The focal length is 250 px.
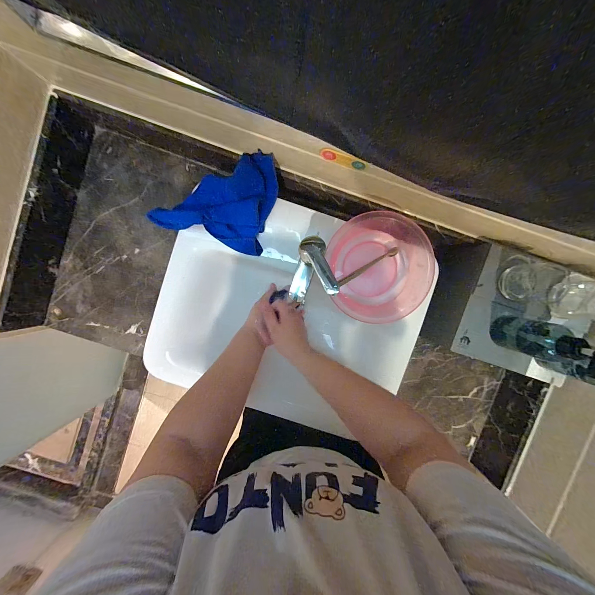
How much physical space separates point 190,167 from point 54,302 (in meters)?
0.480

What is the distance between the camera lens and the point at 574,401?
1.706 ft

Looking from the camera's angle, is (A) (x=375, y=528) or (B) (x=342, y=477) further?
(B) (x=342, y=477)

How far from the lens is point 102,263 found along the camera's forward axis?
63.0 centimetres

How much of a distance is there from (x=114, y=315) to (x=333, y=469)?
63.9 cm

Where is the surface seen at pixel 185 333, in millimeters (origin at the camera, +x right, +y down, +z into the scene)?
(-256, 82, 574)

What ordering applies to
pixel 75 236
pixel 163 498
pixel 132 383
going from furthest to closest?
pixel 132 383
pixel 75 236
pixel 163 498

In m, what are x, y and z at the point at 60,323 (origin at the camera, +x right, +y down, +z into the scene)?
(-0.600, 0.066, 0.636)

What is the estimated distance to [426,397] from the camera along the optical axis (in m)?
0.671

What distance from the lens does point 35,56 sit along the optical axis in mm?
462

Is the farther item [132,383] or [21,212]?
[132,383]

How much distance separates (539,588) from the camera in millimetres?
167

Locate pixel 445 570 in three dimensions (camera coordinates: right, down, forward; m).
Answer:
(0.107, 0.198, 0.182)

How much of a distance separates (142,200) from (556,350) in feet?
2.933

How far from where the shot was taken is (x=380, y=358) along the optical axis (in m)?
0.578

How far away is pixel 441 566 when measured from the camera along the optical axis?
0.607ft

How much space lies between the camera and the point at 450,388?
0.670 meters

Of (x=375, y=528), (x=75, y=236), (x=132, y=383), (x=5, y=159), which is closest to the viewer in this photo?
(x=375, y=528)

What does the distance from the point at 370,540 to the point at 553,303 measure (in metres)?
0.581

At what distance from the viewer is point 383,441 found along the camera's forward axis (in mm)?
371

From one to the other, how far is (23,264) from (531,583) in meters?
0.893

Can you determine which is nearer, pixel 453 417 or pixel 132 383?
pixel 453 417

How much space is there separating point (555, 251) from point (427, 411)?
0.475 metres
